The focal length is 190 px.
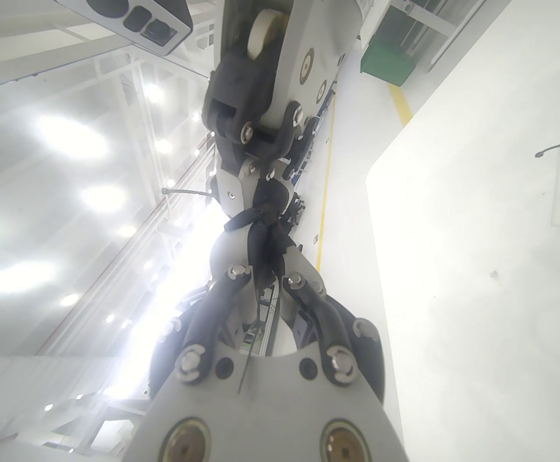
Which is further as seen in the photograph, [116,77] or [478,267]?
[116,77]

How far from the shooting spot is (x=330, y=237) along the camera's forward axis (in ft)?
8.078

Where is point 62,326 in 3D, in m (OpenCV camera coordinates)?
(-9.913, 4.636, 9.347)

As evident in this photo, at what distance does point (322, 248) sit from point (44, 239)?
9875 mm

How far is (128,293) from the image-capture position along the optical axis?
1151.9cm

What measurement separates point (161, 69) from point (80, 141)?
162.30 inches

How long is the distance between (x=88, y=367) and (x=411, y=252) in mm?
17844

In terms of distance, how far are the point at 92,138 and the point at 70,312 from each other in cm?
835.7

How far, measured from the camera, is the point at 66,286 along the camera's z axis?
8.661 meters

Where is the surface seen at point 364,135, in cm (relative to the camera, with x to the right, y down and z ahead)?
(127.7, -126.9, 262.8)

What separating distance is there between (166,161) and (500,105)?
11.562 metres

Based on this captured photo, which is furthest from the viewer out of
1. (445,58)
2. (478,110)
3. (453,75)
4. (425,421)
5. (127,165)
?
(127,165)

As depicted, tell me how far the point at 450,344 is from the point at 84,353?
16.717 metres

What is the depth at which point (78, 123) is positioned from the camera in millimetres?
6346

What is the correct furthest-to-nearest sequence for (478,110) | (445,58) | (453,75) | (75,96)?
(75,96) > (445,58) > (453,75) > (478,110)

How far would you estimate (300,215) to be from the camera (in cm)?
448.1

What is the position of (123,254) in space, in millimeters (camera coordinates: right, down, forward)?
(-7573, 1301, 10113)

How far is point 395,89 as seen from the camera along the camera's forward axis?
7.368ft

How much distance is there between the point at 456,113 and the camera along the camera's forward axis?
0.403 m

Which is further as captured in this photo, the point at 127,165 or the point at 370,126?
the point at 127,165

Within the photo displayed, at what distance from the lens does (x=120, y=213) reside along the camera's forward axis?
9224 mm

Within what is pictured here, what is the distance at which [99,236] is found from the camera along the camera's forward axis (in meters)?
8.864

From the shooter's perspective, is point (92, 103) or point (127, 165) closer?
point (92, 103)
